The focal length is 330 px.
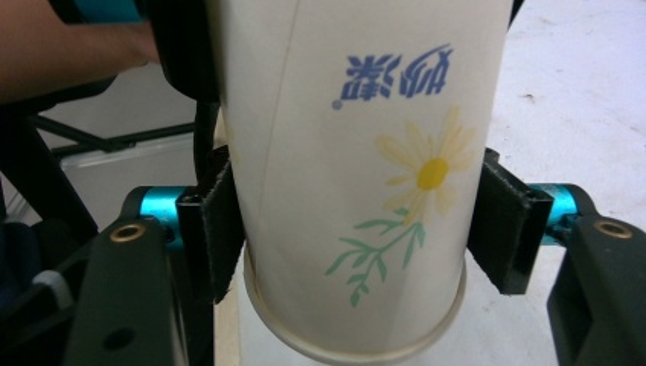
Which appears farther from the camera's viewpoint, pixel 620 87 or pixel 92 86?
pixel 92 86

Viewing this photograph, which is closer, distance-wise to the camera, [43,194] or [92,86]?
[92,86]

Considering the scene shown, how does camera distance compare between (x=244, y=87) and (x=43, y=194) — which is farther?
(x=43, y=194)

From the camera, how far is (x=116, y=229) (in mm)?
70

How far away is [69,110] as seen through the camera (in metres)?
1.699

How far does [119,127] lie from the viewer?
59.95 inches

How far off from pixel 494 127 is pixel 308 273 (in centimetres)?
23.7

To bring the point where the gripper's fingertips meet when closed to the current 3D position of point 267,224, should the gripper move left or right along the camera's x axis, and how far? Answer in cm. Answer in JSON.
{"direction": "left", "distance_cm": 2.2}

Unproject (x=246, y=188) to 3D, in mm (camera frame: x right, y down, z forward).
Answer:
(-18, 1, 77)

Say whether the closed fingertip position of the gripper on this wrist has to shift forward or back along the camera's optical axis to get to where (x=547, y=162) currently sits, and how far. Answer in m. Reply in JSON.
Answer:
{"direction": "forward", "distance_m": 0.113}

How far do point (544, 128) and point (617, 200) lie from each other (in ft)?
0.247

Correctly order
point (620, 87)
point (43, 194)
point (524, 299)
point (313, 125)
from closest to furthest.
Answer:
point (313, 125)
point (524, 299)
point (620, 87)
point (43, 194)

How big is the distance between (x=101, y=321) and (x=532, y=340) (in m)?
0.169

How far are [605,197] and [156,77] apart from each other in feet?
6.944

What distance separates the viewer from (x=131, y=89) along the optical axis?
1799 mm

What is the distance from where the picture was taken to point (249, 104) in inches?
2.57

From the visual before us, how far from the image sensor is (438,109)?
0.061 metres

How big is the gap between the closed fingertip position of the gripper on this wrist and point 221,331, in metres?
0.107

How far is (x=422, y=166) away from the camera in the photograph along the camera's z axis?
0.066 meters

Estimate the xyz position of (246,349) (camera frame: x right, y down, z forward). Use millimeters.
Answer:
(-37, 81, 160)

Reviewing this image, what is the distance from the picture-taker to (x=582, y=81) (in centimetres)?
29.0

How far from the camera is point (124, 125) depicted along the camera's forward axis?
153.4 centimetres

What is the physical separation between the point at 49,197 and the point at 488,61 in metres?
0.521

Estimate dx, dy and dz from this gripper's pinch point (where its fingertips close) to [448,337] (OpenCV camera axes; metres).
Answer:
(0.050, 0.066, 0.041)

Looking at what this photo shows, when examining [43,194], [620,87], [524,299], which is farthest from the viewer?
[43,194]

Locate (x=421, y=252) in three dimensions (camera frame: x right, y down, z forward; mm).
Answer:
(22, 16, 75)

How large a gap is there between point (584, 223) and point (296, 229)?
6.0 cm
